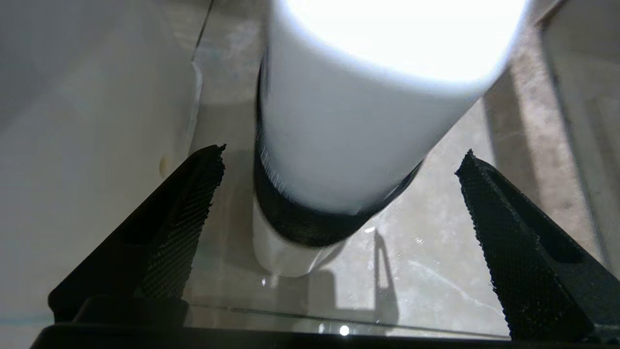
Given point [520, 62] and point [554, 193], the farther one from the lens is point [520, 62].
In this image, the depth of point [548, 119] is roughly 24.0 cm.
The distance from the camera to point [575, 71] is 24.9 cm.
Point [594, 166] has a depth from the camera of 22.1 cm.
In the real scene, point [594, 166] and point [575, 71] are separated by 8.3 cm, point to point.
